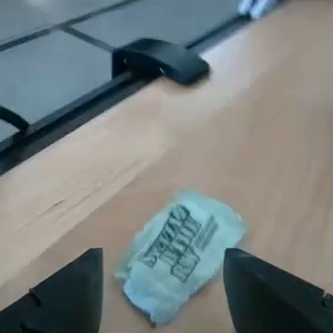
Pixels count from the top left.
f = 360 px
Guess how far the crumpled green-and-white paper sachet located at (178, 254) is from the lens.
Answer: About 0.127 m.
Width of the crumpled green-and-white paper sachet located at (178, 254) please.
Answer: About 0.031 m.
